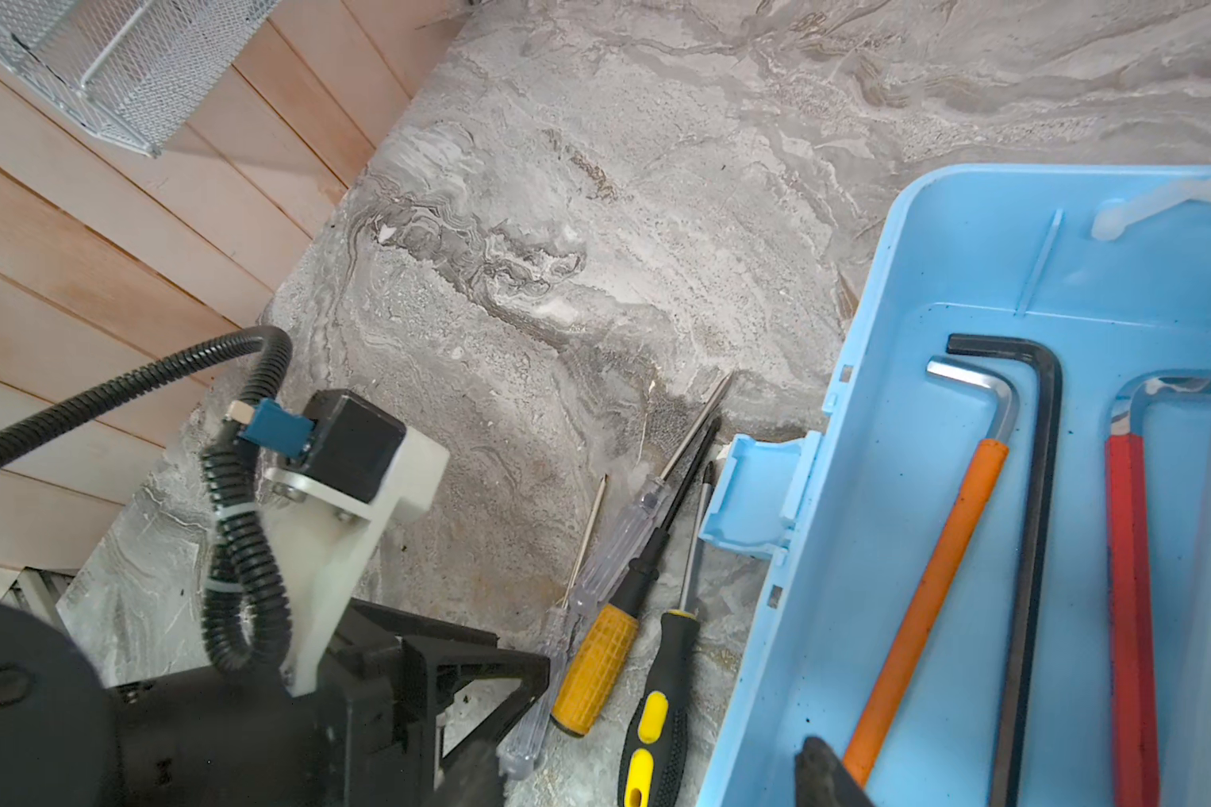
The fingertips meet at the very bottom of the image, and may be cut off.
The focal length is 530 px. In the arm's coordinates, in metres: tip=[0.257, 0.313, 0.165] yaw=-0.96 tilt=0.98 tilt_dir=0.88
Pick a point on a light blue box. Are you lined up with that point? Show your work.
Light blue box: pixel (942, 247)
Going straight down, the gripper lands at: (729, 759)
Gap right in the picture ~ 0.105 m
Gap up in the picture ~ 0.185 m
Picture right, in the arm's axes = (cos(yaw), sin(yaw)) = (cos(-0.96), sin(-0.96)) = (0.574, -0.819)
Picture up, in the arm's axes = (-sin(yaw), cos(yaw)) = (0.819, 0.574)
Move = gap right * picture right + gap up * picture up = 0.105 * (0.574, -0.819) + 0.185 * (0.819, 0.574) = (0.212, 0.020) m
Target = tip + move = (0.257, 0.313) + (0.212, 0.020) = (0.469, 0.333) m
Distance to move = sqrt(0.212**2 + 0.020**2) = 0.213 m
Lined up (within 0.02 m)? 0.213 >= 0.02, so no
